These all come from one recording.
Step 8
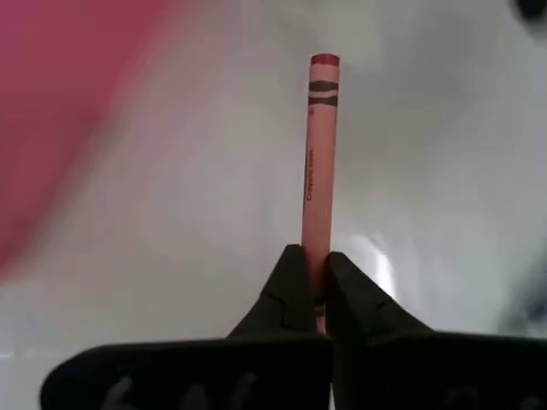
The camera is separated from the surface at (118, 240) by 0.232 m.
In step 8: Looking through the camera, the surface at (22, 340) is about 0.220 m away.
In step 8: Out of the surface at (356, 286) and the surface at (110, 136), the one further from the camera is the surface at (110, 136).
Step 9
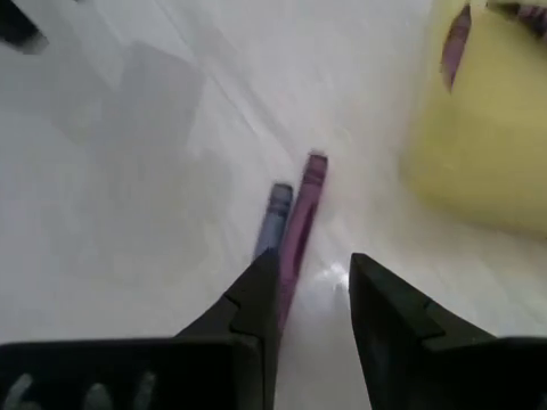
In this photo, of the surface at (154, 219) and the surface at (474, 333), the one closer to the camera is the surface at (474, 333).
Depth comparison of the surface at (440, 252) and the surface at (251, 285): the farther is the surface at (440, 252).
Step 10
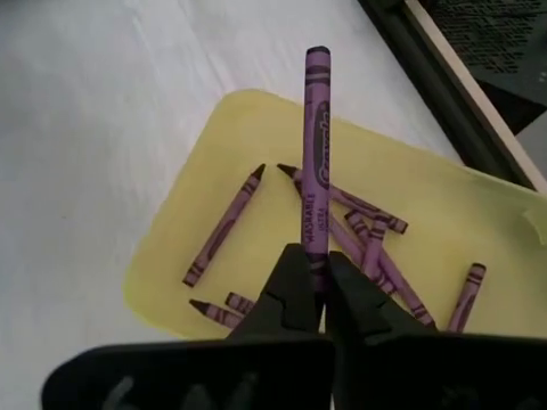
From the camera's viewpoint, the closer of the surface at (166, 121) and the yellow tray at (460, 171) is the yellow tray at (460, 171).
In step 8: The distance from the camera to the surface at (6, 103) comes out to 0.251 m.
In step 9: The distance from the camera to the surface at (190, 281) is 0.167 m.
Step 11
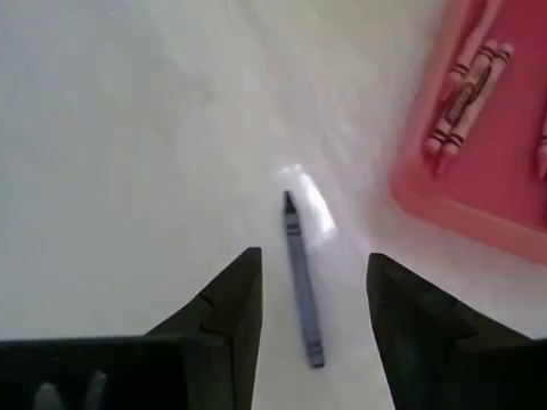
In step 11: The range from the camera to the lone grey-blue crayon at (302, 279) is 0.223 m.
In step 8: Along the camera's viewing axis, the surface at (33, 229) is 0.231 m out.
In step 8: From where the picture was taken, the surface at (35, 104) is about 0.250 m away.
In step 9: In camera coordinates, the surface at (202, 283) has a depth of 0.166 m.
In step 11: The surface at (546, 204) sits 0.213 m from the camera.
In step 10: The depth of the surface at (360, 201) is 0.241 m.
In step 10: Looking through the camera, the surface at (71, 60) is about 0.298 m away.
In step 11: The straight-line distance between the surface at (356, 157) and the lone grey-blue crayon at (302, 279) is 0.086 m.
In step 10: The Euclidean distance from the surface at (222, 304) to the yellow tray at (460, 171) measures 0.176 m.
